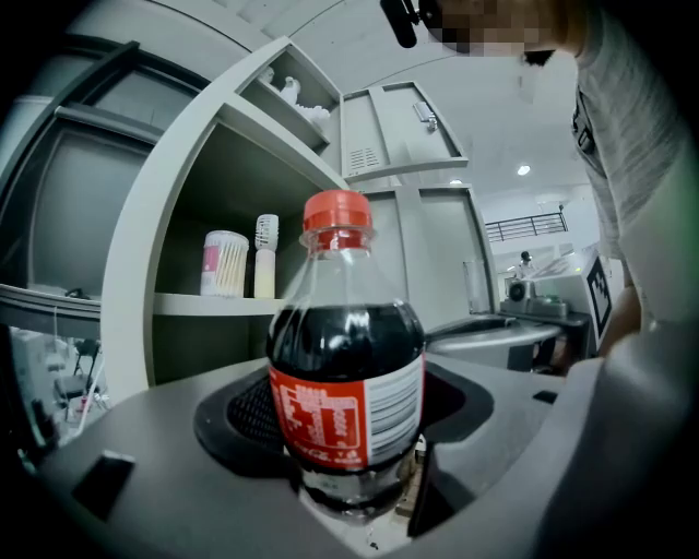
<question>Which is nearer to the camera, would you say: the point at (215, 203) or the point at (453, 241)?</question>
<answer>The point at (453, 241).</answer>
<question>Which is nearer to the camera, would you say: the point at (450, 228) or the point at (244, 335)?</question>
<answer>The point at (450, 228).</answer>
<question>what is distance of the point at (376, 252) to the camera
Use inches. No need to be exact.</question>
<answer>11 inches.</answer>
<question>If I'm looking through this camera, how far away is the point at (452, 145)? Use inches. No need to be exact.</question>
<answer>10 inches.</answer>
